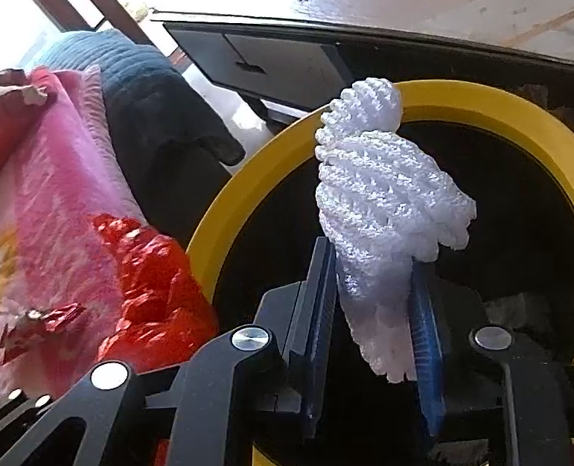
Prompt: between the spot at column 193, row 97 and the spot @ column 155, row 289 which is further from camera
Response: the spot at column 193, row 97

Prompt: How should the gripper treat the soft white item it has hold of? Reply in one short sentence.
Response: Grip it lightly but securely, since it is soft and squashes easily.

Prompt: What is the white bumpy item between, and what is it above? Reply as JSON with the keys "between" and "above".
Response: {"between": "the dark gripper fingers", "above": "the round black area with a yellow rim"}

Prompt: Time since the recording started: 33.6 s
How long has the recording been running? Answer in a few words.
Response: 33.6 seconds

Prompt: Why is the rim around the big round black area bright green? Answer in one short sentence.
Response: The rim isn't green; it is yellow.

